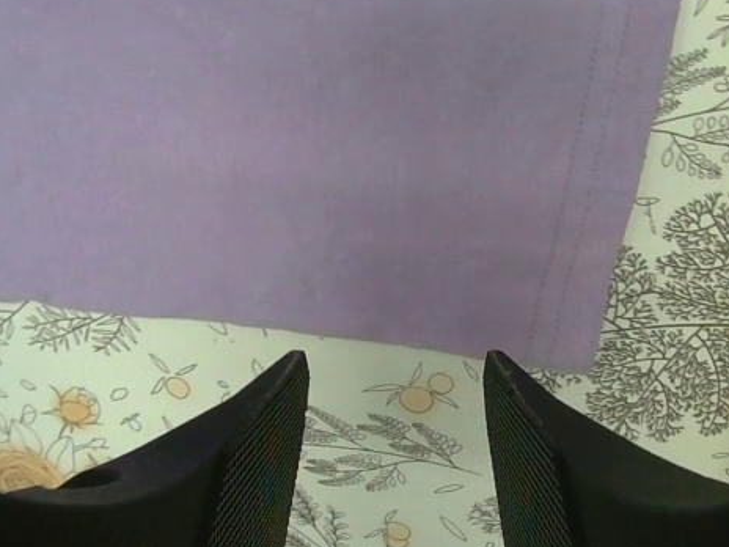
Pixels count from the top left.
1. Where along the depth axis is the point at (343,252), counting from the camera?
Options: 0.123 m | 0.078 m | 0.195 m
0.195 m
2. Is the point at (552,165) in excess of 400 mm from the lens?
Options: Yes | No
No
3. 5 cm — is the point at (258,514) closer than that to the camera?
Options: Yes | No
No
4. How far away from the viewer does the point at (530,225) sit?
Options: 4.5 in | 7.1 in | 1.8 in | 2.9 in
7.1 in
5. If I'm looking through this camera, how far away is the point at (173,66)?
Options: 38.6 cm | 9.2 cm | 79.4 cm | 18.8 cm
18.8 cm
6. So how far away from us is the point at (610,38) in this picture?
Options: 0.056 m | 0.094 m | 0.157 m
0.157 m
